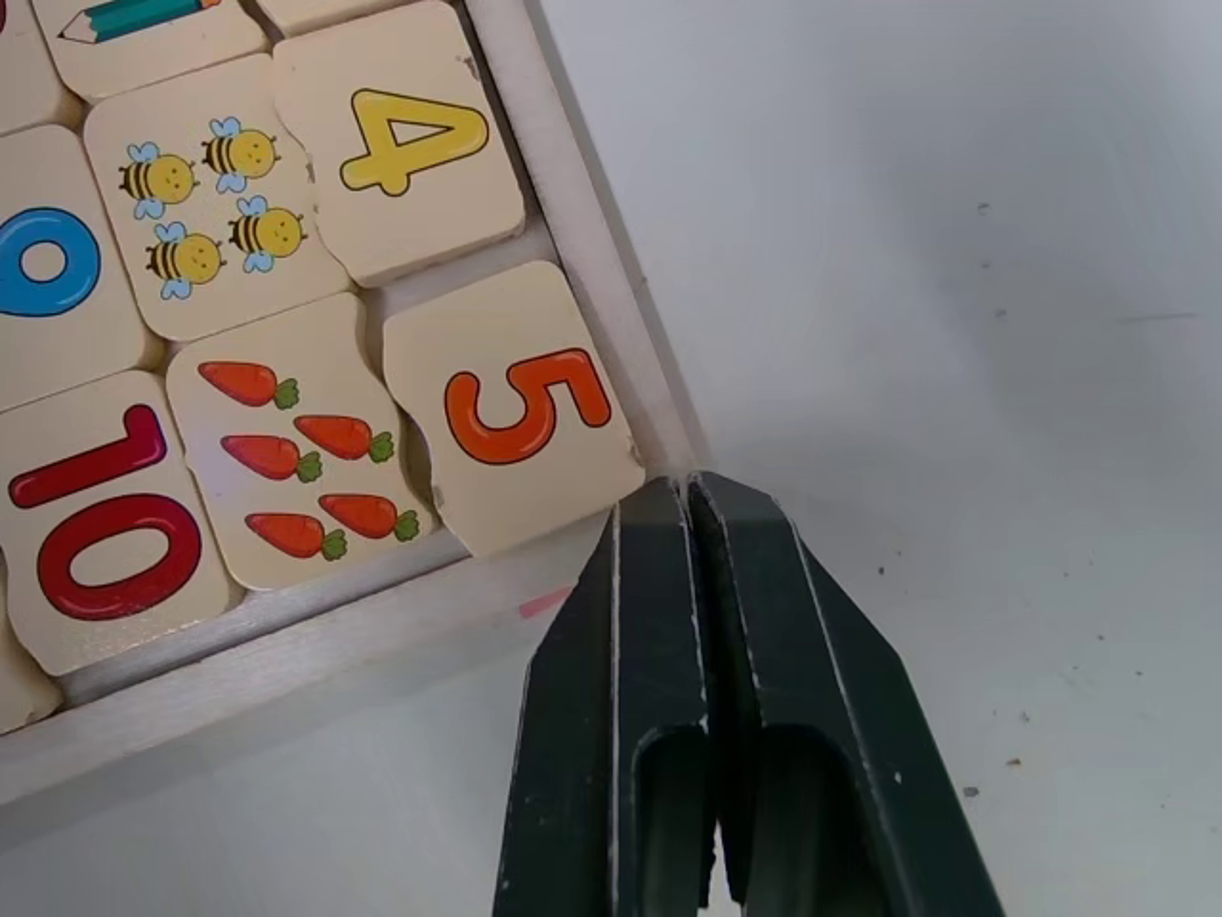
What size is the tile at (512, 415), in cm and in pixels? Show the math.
True size: about 3.6 cm
Edge pixels: (462, 290), (557, 528)
Apparent size = sqrt((557 - 462)^2 + (528 - 290)^2) = 256 px
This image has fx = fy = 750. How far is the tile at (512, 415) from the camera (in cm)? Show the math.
Depth = focal length * true size / apparent size = 750 * 3.6 / 256 = 10.5 cm
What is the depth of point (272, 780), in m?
0.10
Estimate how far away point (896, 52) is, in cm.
11.1
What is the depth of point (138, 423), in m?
0.10
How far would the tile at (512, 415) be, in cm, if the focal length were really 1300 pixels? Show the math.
Depth = focal length * true size / apparent size = 1300 * 3.6 / 256 = 18.3 cm
